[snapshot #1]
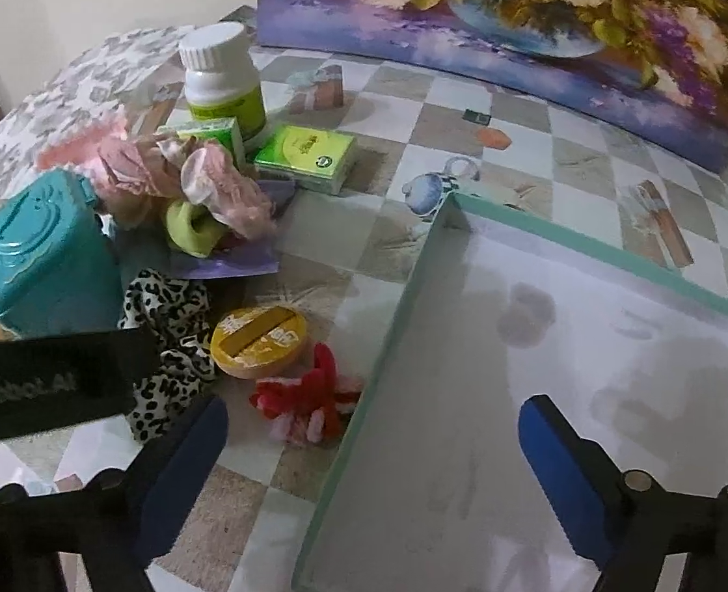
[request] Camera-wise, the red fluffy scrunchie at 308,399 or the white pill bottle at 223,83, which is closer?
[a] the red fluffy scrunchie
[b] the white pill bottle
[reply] [a]
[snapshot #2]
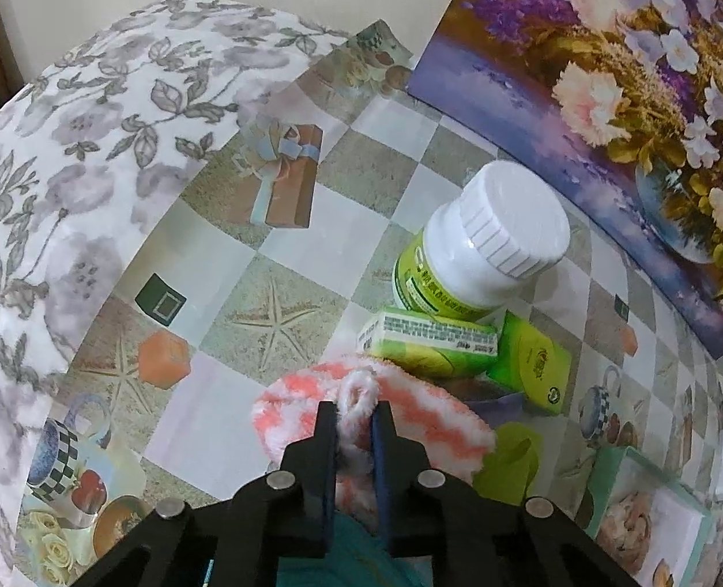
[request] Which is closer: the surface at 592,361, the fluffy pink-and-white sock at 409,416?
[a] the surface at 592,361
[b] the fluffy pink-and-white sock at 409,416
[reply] [b]
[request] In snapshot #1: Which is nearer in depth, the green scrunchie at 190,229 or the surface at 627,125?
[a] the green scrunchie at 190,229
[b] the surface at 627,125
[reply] [a]
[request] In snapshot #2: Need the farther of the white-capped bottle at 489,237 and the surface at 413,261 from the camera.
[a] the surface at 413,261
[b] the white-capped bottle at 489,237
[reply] [a]
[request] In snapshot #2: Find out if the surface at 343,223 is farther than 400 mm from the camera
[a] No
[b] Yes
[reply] [a]
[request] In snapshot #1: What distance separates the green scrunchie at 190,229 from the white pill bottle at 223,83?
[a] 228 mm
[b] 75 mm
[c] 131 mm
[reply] [c]
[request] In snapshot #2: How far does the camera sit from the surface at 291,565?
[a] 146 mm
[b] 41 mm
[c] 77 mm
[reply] [c]
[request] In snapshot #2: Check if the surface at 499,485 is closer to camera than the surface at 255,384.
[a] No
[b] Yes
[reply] [b]
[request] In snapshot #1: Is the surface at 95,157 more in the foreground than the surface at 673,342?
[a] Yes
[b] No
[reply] [a]
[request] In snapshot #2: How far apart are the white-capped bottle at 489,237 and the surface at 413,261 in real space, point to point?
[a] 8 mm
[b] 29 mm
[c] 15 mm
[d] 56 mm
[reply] [d]
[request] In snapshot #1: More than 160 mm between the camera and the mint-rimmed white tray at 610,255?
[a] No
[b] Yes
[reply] [b]
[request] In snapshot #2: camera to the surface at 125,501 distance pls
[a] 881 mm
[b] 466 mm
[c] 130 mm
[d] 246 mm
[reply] [c]
